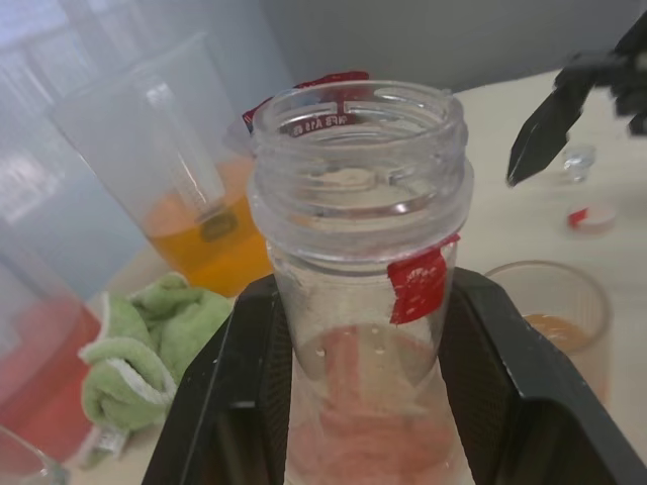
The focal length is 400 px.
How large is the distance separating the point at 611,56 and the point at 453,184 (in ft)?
0.693

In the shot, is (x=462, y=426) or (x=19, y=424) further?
(x=19, y=424)

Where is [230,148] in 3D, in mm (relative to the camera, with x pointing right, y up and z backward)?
(-90, 92, -401)

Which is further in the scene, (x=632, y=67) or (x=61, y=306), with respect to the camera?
(x=61, y=306)

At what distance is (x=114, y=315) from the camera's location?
0.392 metres

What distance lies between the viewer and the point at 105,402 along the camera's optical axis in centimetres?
31.4

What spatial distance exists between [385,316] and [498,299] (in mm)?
21

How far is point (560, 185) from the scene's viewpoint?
399mm

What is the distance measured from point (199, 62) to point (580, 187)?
15.14 inches

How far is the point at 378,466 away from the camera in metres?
0.087

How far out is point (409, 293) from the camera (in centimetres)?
6.4

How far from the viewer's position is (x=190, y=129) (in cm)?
35.6

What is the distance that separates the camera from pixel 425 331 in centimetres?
7.1

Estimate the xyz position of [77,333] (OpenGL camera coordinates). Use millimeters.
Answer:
(-217, -84, -353)

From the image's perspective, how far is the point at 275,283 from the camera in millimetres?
78

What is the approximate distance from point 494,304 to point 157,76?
0.341m
